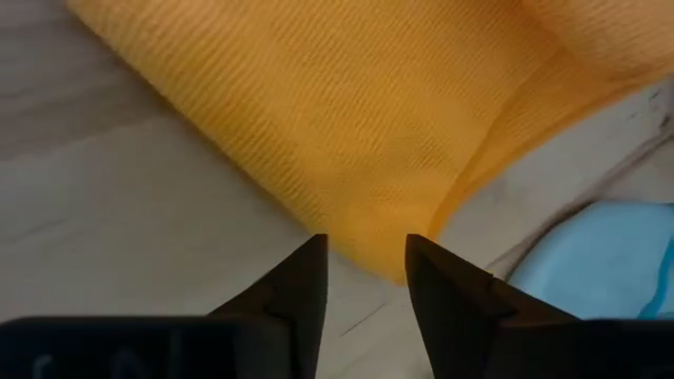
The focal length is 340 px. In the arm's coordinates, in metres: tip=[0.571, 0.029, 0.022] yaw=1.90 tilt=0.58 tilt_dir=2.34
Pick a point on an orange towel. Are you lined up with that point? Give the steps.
Orange towel: pixel (373, 100)
Where the gripper would land: (354, 245)
Offset right in the picture ~ 0.007 m
Offset up in the picture ~ 0.048 m
Picture right, in the arm's axes = (cos(yaw), sin(yaw)) = (cos(1.90), sin(1.90)) = (-0.323, 0.946)
Picture up, in the arm's axes = (-sin(yaw), cos(yaw)) = (-0.946, -0.323)
Move = offset right * picture right + offset up * picture up = 0.007 * (-0.323, 0.946) + 0.048 * (-0.946, -0.323) = (-0.048, -0.009) m
Goal = tip + move = (0.571, 0.029) + (-0.048, -0.009) = (0.523, 0.020) m
Length of the move = sqrt((-0.048)**2 + (-0.009)**2) = 0.049 m
Lined up (within 0.02 m)? 0.049 >= 0.02, so no
